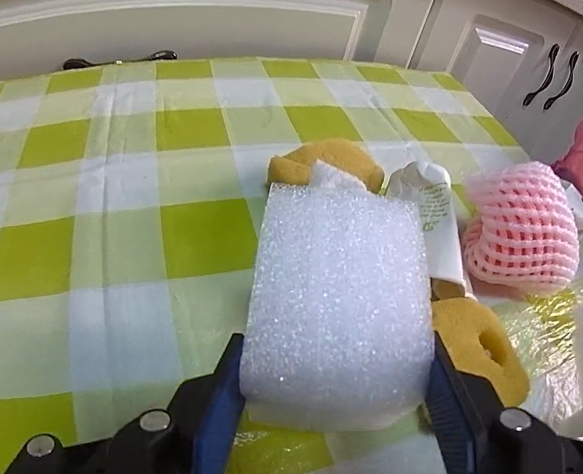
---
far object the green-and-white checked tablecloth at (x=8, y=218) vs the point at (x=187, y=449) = green-and-white checked tablecloth at (x=8, y=218)
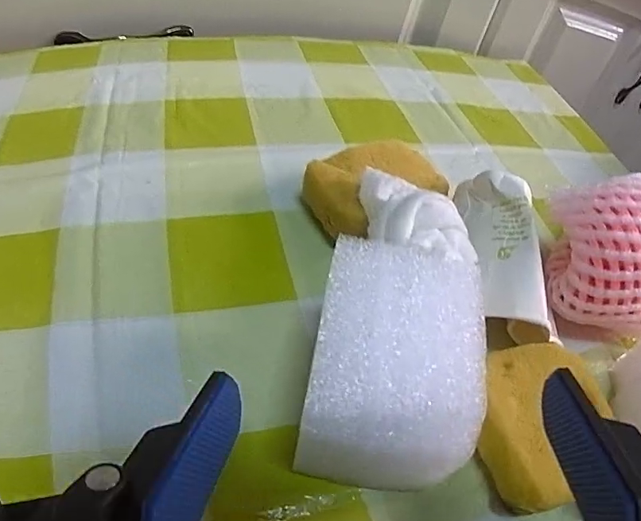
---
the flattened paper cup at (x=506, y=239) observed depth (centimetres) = 21.5
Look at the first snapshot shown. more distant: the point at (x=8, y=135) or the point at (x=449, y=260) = point at (x=8, y=135)
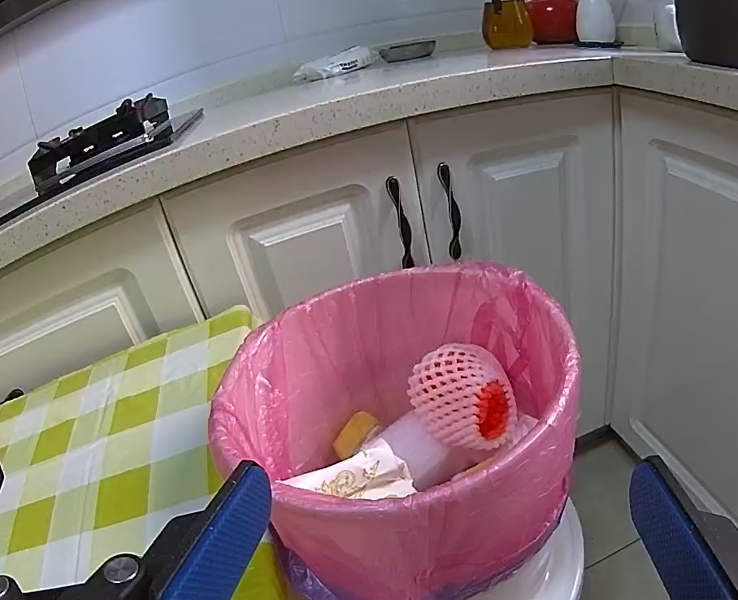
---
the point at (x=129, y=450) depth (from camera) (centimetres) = 40.5
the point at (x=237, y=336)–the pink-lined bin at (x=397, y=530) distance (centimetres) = 35.5
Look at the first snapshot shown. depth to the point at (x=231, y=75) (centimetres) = 37.9
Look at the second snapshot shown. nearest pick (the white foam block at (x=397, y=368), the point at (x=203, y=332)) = white foam block at (x=397, y=368)
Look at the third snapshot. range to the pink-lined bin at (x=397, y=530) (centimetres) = 21.7
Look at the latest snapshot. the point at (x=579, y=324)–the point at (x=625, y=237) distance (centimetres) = 16.4
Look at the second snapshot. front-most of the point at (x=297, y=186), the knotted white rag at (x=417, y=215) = knotted white rag at (x=417, y=215)
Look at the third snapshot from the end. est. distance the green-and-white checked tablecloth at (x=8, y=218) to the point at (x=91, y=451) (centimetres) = 21.5
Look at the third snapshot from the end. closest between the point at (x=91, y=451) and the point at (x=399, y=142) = point at (x=91, y=451)
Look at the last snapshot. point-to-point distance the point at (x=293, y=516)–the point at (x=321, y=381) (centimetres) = 19.4
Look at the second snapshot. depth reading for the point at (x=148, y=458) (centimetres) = 8.7
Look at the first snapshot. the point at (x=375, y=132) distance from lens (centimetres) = 34.9
